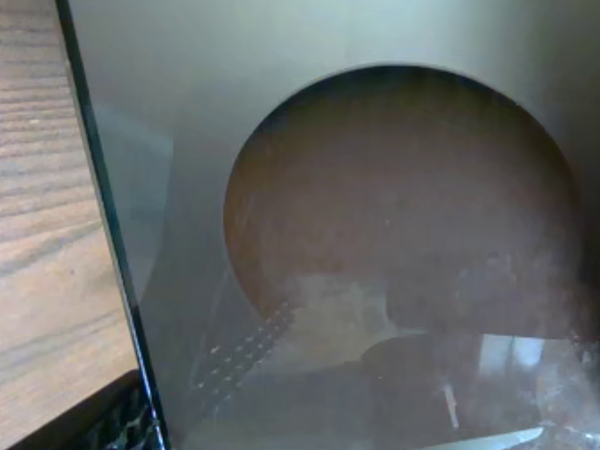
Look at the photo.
(1) camera to point (395, 406) distance pls
(Unit: cm) Tell me briefly.
Solution: From where the picture was taken, point (395, 406) is about 9.4 cm away.
(2) Figure out whether point (106, 343) or point (218, 211) is nearer the camera. Tell me briefly.
Solution: Looking at point (218, 211) and point (106, 343), what sits nearer the lens is point (218, 211).
(3) From where this photo was taken, how far away is point (8, 302), in cm? Tell me briefly.
Solution: Measured from the camera, point (8, 302) is 23.9 cm away.
(4) Which is closer to where the photo was taken from, point (113, 106) or point (122, 318)? Tell me briefly.
Solution: Of point (122, 318) and point (113, 106), the one nearer the lens is point (113, 106).
(5) What distance separates point (100, 313) from the camera, in cm? Tell me briefly.
Solution: The distance from the camera to point (100, 313) is 30.3 cm.
